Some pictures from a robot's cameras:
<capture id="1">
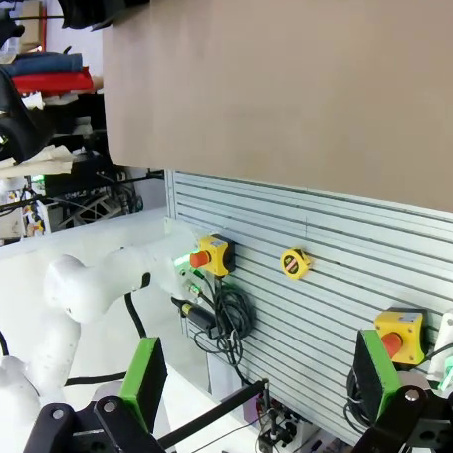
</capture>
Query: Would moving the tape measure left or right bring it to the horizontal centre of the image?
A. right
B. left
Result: B
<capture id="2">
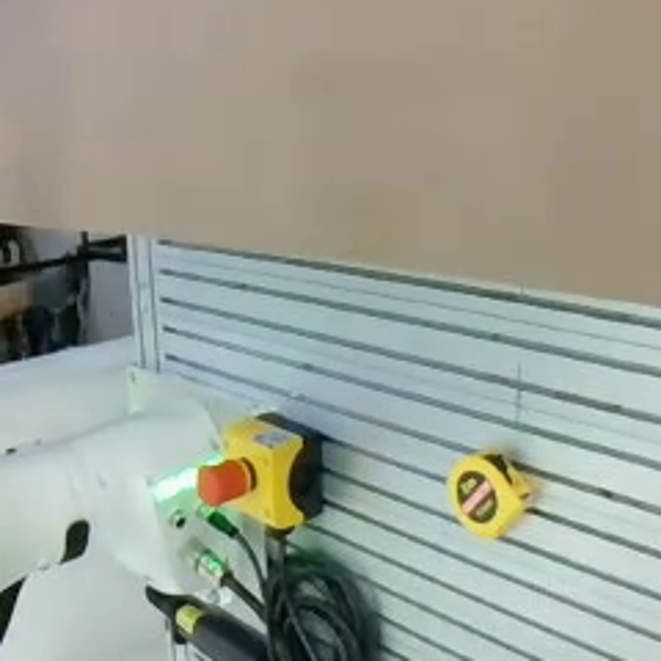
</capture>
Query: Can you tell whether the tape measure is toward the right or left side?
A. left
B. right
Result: B
